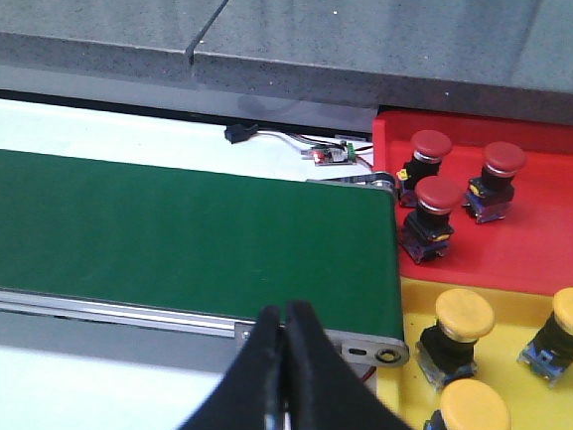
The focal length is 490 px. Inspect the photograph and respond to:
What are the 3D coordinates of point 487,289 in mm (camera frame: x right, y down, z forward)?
(160, 59, 396)

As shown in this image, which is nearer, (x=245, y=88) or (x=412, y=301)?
(x=412, y=301)

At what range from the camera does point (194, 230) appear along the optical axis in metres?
0.376

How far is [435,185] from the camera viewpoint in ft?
1.359

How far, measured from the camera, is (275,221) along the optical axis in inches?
15.28

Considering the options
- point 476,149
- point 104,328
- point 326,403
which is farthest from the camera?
point 476,149

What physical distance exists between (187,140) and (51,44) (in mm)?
187

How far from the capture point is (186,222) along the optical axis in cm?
38.2

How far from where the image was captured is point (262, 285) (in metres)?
0.341

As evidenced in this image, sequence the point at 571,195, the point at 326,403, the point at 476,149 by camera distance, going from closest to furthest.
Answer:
1. the point at 326,403
2. the point at 571,195
3. the point at 476,149

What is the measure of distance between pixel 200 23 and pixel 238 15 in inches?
2.17

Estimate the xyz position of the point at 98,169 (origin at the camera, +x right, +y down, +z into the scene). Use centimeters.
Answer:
(-16.3, -4.0, 42.4)

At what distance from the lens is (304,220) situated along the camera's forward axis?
0.390m

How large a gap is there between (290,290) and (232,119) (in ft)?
1.097

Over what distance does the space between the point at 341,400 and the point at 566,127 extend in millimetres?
571

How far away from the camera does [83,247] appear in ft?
1.178

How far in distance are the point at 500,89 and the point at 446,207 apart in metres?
0.198

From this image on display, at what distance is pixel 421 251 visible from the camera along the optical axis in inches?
17.22

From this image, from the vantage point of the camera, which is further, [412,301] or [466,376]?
[412,301]

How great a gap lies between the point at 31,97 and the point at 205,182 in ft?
1.203

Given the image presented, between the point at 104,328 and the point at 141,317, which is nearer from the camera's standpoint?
the point at 141,317

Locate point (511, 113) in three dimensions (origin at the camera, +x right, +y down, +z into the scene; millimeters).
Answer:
(246, -110, 539)

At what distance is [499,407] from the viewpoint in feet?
0.894
